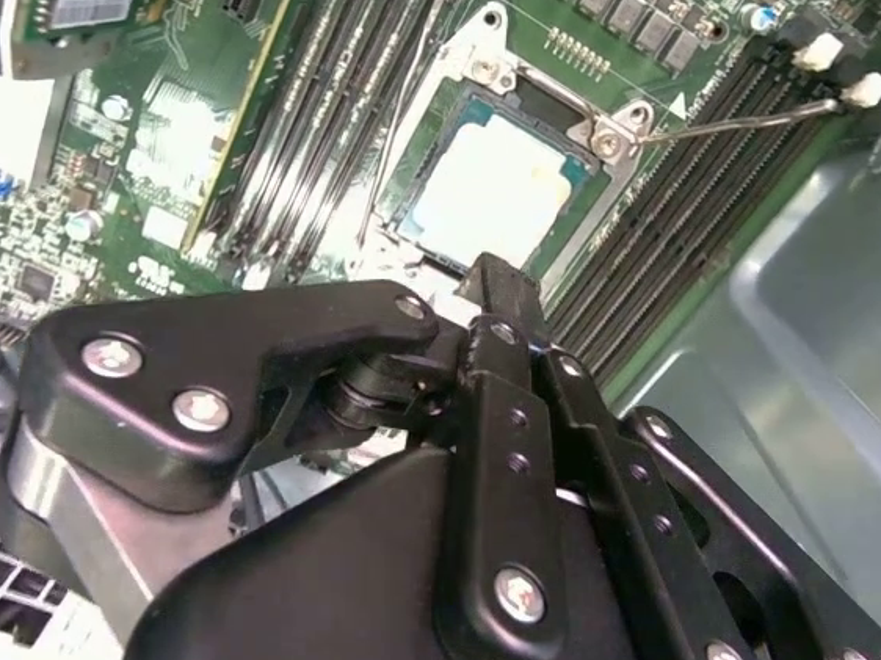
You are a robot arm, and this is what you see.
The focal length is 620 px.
- So how far away from us is the cpu in this picture?
- about 209 millimeters
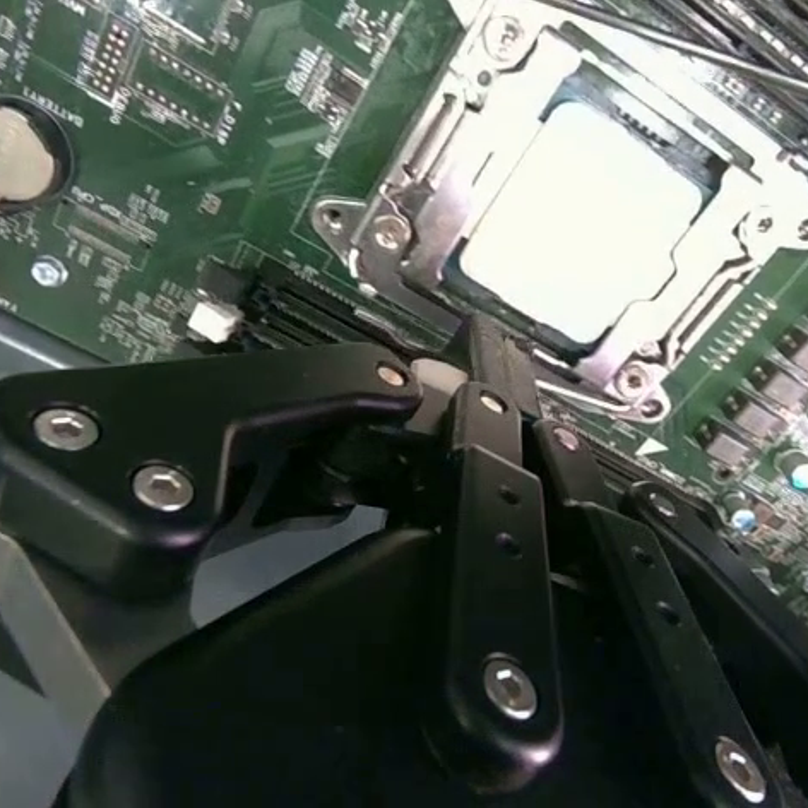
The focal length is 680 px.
- So how far away from us is the cpu in this picture?
- about 149 millimeters
